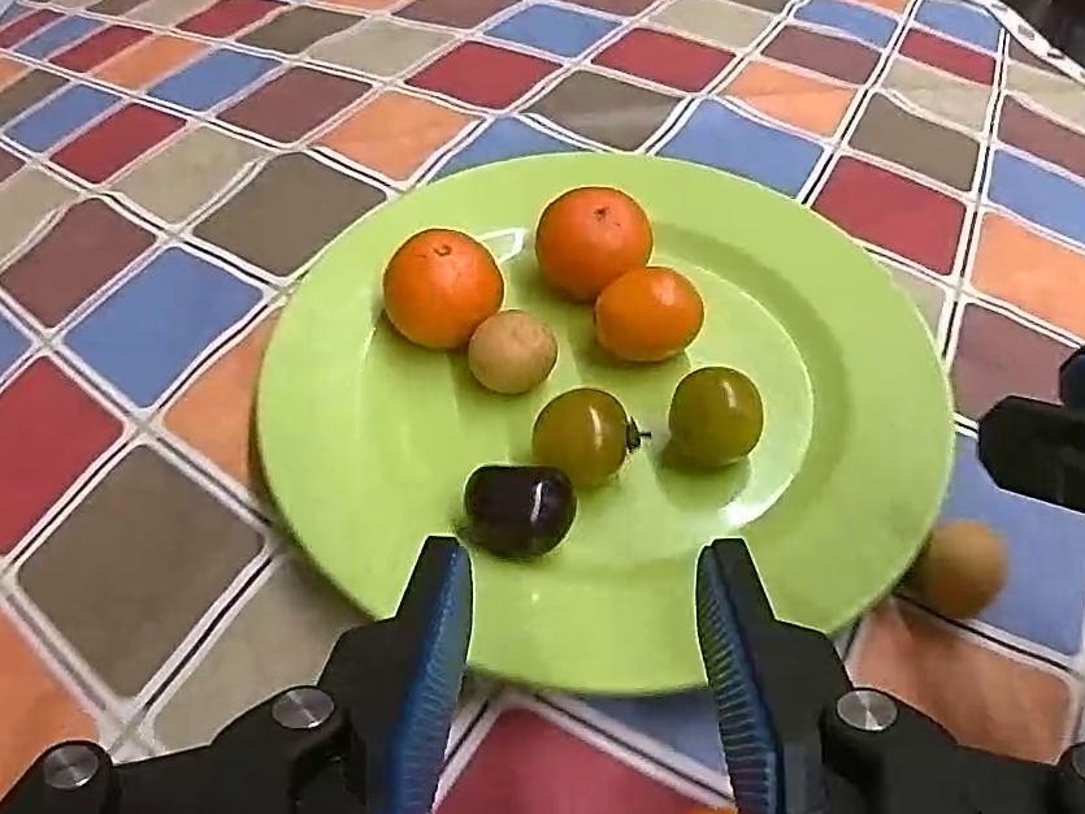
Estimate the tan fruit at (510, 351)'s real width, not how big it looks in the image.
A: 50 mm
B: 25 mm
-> B
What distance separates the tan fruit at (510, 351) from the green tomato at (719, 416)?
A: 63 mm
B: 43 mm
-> A
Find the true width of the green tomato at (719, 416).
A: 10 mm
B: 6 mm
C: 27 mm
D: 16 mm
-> C
